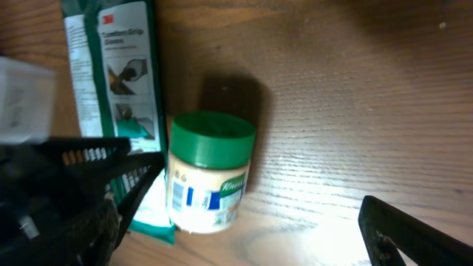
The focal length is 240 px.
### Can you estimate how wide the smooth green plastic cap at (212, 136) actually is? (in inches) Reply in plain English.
Width-wise, the smooth green plastic cap at (212, 136) comes in at 2.4 in.

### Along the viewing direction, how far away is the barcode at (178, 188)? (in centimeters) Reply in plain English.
The distance between the lens and the barcode at (178, 188) is 17.5 cm.

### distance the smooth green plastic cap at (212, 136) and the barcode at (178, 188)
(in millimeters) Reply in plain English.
The straight-line distance between the smooth green plastic cap at (212, 136) and the barcode at (178, 188) is 48 mm.

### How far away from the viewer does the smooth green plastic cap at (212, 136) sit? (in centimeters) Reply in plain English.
From the viewpoint of this photo, the smooth green plastic cap at (212, 136) is 16.2 cm away.

